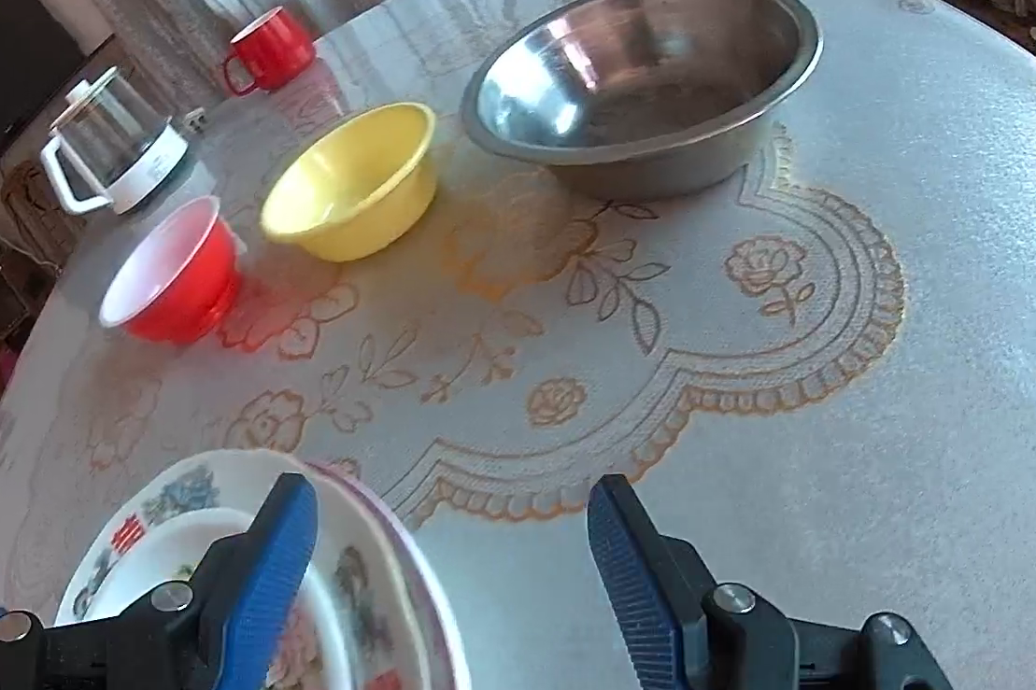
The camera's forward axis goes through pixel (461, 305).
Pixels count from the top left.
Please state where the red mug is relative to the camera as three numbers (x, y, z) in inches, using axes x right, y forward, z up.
(-8.3, 24.0, 13.6)
